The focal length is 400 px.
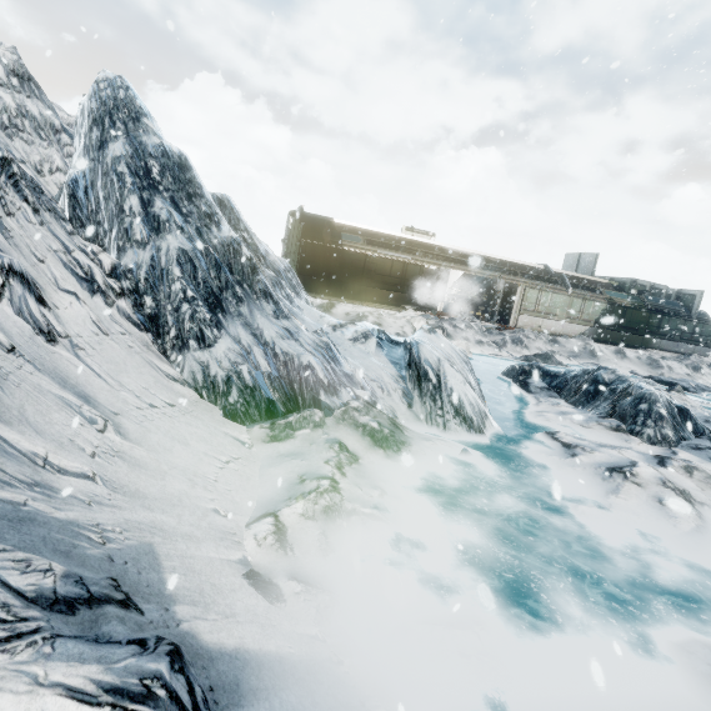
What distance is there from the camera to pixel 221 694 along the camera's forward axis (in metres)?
2.12

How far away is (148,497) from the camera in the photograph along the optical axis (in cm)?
325

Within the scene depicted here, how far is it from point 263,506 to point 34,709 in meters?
2.49

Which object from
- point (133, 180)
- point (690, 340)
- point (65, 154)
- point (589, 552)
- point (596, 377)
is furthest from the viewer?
point (690, 340)

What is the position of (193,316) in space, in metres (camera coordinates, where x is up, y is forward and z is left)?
(0.59, 5.98, 2.45)

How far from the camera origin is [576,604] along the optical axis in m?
3.78

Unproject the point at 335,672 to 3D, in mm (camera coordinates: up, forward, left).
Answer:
(-1969, 2554, 125)

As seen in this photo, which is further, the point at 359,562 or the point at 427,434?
the point at 427,434

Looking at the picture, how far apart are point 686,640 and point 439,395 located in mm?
4332

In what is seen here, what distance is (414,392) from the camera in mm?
7580

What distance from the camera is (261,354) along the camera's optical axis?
20.1ft

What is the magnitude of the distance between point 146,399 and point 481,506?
4.20 meters

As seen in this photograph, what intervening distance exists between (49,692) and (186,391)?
4.18 metres

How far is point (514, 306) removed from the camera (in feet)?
83.8

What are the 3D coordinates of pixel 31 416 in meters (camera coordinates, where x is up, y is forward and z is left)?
(-0.47, 3.11, 2.52)

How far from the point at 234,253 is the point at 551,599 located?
6523mm

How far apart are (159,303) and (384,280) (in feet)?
57.4

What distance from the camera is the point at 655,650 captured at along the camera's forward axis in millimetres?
3297

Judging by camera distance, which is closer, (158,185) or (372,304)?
(158,185)

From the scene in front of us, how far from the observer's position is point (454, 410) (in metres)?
7.08

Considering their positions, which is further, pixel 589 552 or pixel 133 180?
pixel 133 180

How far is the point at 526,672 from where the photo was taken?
2.89 metres

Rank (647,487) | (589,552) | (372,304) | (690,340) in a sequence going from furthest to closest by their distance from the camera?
1. (690,340)
2. (372,304)
3. (647,487)
4. (589,552)
